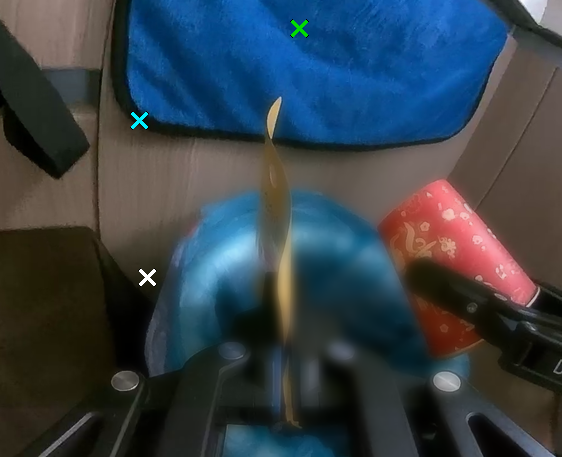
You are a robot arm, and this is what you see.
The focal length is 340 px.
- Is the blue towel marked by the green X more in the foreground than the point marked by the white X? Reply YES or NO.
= YES
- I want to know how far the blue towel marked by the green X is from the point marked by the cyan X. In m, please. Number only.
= 0.111
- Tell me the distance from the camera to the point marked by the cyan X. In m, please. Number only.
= 0.182
